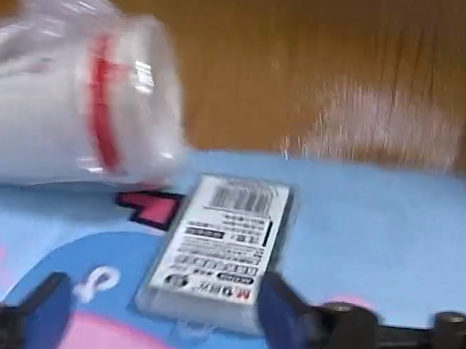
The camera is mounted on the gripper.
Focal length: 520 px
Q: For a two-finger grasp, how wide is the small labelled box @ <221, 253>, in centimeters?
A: Around 5.4cm across.
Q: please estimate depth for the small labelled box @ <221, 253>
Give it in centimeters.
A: It's 23.4cm away.
